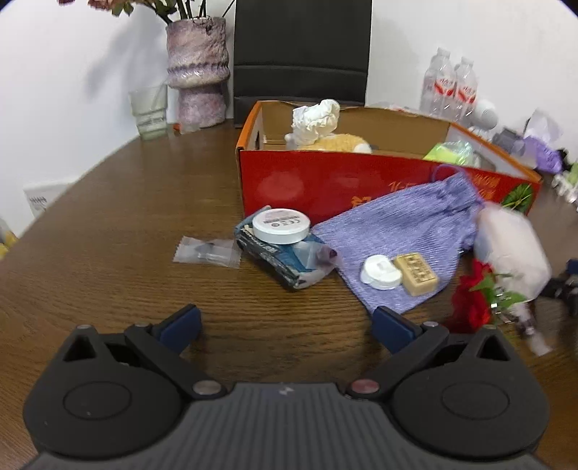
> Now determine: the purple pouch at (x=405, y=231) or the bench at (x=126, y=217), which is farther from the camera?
I think the bench.
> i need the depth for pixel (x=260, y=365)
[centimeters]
13 cm from the camera.
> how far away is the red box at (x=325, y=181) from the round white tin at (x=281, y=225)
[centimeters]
About 5 cm apart.
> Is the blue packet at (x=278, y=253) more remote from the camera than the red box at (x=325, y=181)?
no
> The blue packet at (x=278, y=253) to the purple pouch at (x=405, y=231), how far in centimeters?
About 11 cm.
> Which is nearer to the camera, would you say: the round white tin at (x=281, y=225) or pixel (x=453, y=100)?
The round white tin at (x=281, y=225) is nearer.
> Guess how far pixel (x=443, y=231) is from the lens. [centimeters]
Roughly 19 cm.
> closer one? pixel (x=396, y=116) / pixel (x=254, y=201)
Pretty sure it's pixel (x=254, y=201).
